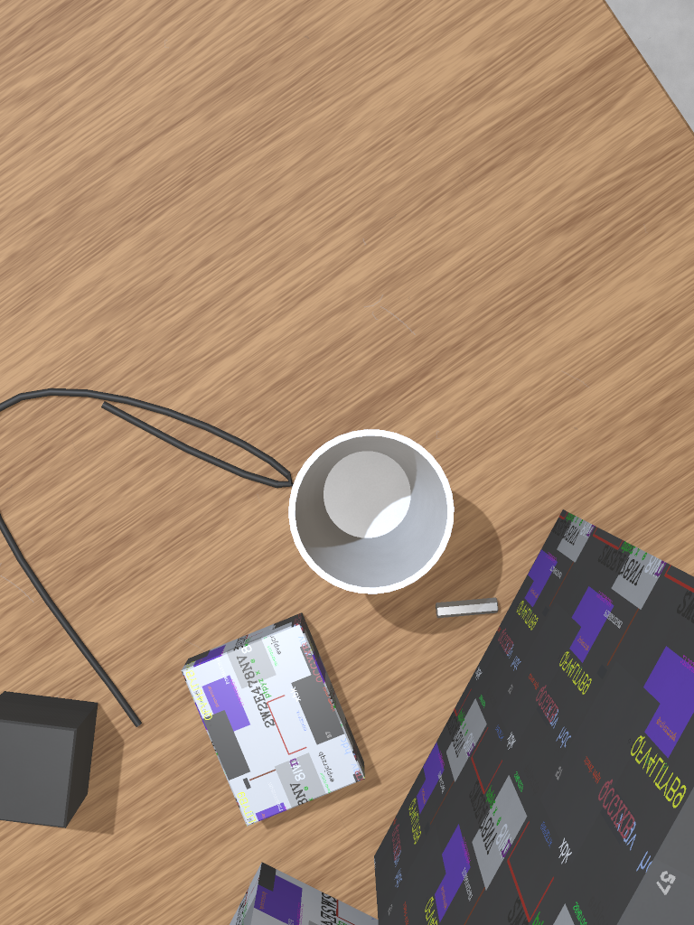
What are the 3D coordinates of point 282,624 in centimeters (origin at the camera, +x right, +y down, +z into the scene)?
(-3.5, 8.7, 61.6)

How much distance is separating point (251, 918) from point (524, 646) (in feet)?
0.631

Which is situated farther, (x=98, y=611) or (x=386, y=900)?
(x=98, y=611)

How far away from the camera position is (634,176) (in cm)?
61.6

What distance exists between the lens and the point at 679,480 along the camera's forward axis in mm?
626

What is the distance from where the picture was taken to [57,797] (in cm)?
58.2

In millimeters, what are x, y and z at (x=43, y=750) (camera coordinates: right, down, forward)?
(-154, 146, 581)

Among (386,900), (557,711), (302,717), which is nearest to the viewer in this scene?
(557,711)

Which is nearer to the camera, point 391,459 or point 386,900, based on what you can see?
point 386,900

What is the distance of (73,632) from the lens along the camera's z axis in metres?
0.626

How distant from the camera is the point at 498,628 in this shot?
0.629m

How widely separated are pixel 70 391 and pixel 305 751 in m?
0.230

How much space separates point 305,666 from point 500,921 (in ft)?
0.724

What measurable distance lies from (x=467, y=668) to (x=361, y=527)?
0.099 metres

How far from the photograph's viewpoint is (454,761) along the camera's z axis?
0.572 metres

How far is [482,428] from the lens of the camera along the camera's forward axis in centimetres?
62.4

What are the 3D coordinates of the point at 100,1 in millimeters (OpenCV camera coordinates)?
(-131, -246, 610)

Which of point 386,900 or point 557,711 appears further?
point 386,900

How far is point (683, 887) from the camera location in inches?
12.36

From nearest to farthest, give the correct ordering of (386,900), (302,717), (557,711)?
(557,711)
(386,900)
(302,717)

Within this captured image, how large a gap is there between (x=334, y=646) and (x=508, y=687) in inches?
4.67

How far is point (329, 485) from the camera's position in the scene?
2.038 ft

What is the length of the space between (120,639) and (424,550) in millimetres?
190
